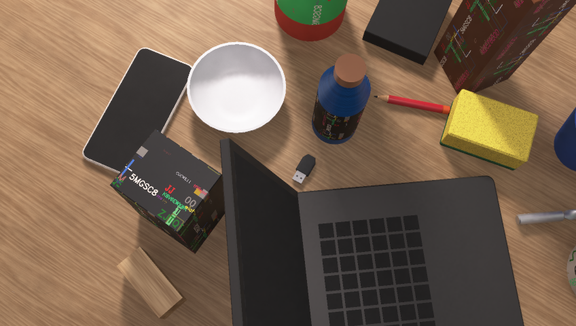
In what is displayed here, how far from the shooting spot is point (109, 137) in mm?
677

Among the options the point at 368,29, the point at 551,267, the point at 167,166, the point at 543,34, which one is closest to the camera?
the point at 167,166

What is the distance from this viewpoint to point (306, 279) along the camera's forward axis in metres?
0.630

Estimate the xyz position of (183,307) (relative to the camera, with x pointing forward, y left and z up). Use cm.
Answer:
(63.2, 11.2, -15.4)

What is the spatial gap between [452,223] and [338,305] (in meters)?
0.158

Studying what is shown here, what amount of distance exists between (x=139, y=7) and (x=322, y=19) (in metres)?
0.233

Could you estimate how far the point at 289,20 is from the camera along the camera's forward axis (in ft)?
2.289

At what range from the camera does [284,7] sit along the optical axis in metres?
0.683

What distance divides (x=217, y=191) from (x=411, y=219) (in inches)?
8.89

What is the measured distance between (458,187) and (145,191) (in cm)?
34.9

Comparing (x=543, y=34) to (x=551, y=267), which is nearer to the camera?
(x=543, y=34)

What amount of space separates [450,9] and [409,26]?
7.5cm

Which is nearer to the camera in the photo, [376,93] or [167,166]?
[167,166]

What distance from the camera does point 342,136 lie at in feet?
2.182

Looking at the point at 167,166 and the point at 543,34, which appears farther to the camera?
the point at 543,34

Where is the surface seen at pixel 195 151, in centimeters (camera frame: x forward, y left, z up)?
(68.4, 10.7, 1.4)

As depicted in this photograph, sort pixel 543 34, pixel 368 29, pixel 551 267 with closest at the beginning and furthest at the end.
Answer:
pixel 543 34, pixel 551 267, pixel 368 29

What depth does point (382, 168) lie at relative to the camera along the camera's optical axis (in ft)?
2.247

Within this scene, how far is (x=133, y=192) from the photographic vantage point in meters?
0.536

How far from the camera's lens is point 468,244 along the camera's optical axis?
64.9cm

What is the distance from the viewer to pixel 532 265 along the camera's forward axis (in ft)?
2.156

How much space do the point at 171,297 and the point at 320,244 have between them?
16.7 centimetres

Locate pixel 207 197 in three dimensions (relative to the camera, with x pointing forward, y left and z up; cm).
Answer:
(54.6, 7.4, -3.2)
